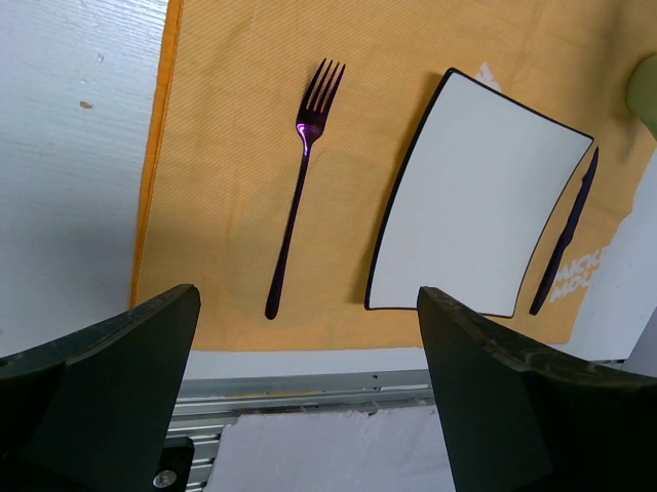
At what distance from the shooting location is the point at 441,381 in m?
0.125

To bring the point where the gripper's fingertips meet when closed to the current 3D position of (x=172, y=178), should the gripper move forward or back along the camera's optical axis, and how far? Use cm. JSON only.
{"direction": "forward", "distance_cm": 12.8}

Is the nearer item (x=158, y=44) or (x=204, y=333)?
(x=158, y=44)

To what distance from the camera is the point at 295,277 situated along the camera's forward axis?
0.350m

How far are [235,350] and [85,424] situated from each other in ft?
0.920

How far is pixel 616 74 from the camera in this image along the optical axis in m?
0.423

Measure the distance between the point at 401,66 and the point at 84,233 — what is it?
265mm

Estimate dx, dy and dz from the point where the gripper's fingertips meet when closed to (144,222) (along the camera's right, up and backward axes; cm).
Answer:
(-11.9, 3.6, -13.4)

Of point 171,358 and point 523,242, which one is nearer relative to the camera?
point 171,358

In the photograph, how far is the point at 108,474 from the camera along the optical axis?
0.088 meters

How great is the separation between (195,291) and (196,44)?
0.181m

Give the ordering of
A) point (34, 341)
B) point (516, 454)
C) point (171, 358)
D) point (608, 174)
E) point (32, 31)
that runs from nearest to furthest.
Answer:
point (516, 454) < point (171, 358) < point (32, 31) < point (34, 341) < point (608, 174)

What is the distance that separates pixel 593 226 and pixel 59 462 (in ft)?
1.939

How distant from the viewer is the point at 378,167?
0.343 metres

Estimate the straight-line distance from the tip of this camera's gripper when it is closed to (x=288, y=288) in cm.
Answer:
20.4

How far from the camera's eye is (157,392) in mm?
112

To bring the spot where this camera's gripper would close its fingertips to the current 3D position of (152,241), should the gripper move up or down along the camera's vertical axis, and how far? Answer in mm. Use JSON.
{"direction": "up", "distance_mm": 23}

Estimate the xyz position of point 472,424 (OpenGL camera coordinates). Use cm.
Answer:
(3.8, -4.4, -10.0)

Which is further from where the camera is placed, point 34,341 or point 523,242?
point 523,242

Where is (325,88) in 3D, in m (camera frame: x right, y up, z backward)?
(0.004, 0.118, -0.293)

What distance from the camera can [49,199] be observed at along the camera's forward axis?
0.255 meters

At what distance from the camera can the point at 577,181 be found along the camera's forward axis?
0.461 metres

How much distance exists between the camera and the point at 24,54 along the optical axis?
22.5 cm

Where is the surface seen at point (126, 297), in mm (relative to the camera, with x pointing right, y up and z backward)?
(-144, -36, -298)

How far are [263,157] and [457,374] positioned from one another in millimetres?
228

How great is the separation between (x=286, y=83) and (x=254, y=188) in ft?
0.259

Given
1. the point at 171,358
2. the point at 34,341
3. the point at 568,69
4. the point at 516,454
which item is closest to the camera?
the point at 516,454
